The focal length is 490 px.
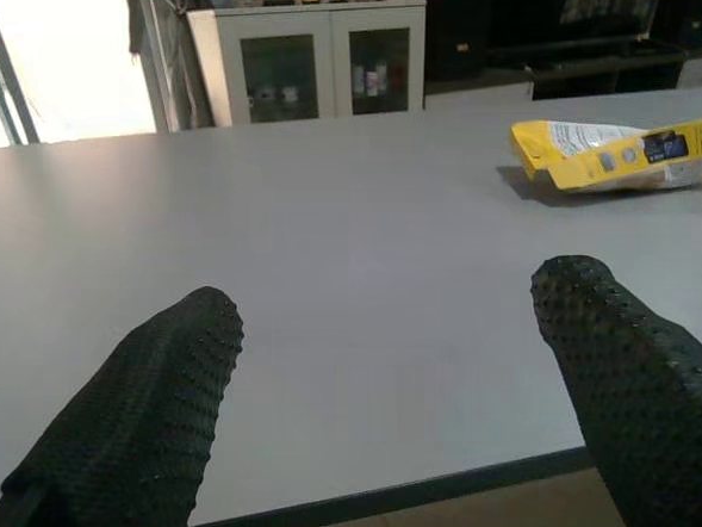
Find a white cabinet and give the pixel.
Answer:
[314, 62]

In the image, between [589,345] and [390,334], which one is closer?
[589,345]

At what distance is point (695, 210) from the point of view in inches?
15.03

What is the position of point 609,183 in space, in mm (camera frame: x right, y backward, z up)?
(218, -407, 68)

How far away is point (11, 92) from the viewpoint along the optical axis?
53.74 inches

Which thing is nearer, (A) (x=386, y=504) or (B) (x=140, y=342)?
(B) (x=140, y=342)

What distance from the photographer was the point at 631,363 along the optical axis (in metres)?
0.07

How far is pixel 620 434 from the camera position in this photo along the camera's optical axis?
0.07 m

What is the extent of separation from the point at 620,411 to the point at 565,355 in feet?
0.06

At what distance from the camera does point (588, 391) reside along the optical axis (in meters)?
0.08

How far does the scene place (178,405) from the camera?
70mm

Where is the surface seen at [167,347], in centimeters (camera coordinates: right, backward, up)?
(-2.8, -7.2, -1.3)

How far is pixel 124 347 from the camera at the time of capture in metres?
0.07

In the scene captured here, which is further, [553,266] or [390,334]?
[390,334]

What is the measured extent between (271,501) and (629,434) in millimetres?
147

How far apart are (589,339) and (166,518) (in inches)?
2.80

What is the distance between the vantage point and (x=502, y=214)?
0.39 m
